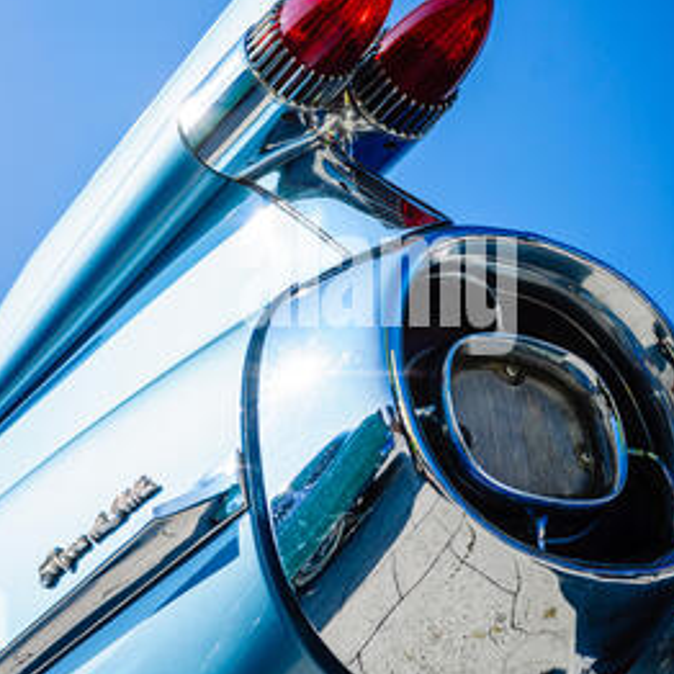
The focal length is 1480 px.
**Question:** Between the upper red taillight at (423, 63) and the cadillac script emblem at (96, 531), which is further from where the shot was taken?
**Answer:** upper red taillight

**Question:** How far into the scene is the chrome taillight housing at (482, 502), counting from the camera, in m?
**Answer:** 0.949

